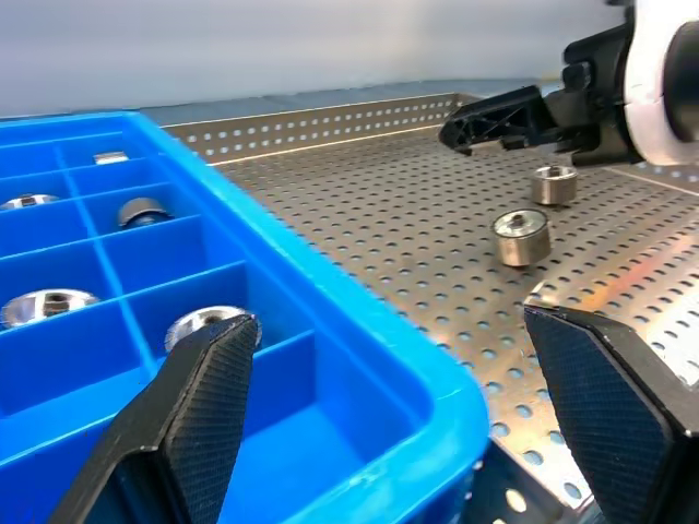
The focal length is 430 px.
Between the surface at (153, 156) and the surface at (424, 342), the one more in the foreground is the surface at (424, 342).
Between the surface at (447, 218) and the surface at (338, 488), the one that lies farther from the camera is the surface at (447, 218).
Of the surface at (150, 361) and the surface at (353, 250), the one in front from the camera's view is the surface at (150, 361).
